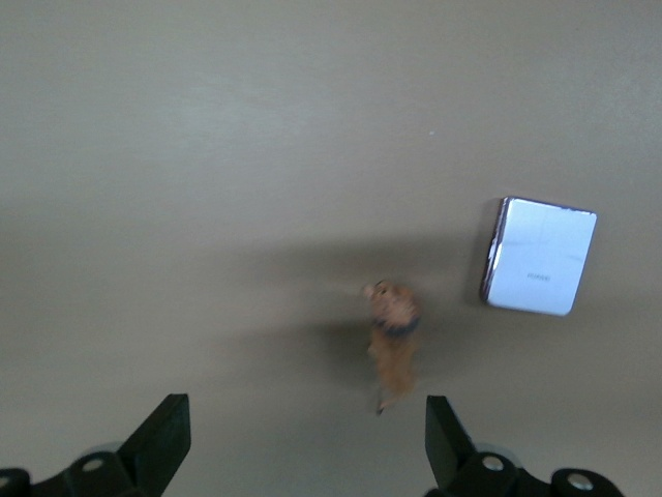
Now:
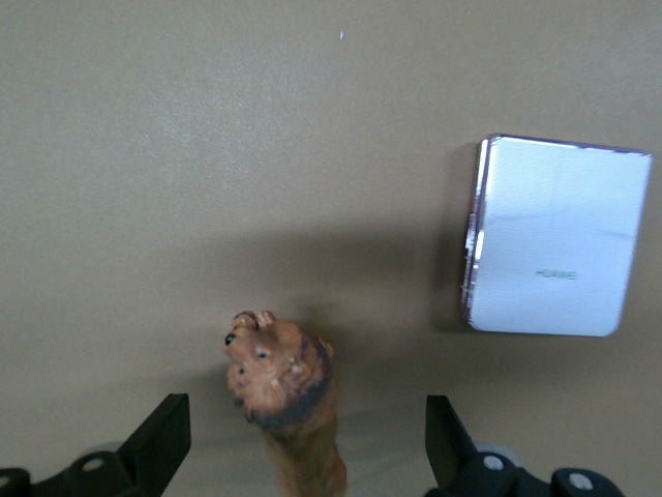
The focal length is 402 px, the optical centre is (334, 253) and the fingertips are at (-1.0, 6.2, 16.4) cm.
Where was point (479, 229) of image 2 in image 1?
[498, 247]
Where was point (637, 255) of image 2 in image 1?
[586, 270]
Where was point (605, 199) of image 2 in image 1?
[570, 237]
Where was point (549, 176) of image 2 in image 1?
[539, 222]
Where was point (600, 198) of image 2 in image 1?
[567, 236]
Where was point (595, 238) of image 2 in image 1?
[562, 259]
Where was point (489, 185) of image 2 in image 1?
[506, 225]
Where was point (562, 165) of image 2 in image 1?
[547, 216]
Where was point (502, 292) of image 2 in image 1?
[507, 285]
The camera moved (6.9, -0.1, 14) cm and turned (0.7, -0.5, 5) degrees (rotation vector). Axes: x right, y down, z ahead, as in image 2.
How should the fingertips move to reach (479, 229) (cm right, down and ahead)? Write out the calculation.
Same point in image 1: (498, 247)
Lens distortion: small, but there's too little parallax to triangulate reliably
Depth by eye ~ 18.0 cm
Right of the camera = (x - centre x) * depth / focal length = (479 - 334) * 18.0 / 402 = 6.5 cm
Down from the camera = (y - centre y) * depth / focal length = (229 - 253) * 18.0 / 402 = -1.1 cm
Offset = (right, down, depth) - fingertips = (6.5, -1.1, 18.0) - (-1.0, 6.2, 16.4) = (7.5, -7.3, 1.6) cm
Is that point where the fingertips would close? no
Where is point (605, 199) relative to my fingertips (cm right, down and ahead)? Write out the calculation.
Same point in image 1: (570, 237)
Lens distortion: small, but there's too little parallax to triangulate reliably
Depth by eye ~ 18.1 cm
Right of the camera ~ 12.4 cm
Down from the camera ~ -2.4 cm
Offset = (right, down, depth) - fingertips = (12.4, -2.4, 18.1) - (-1.0, 6.2, 16.4) = (13.4, -8.6, 1.7) cm
Is that point where the fingertips would close? no
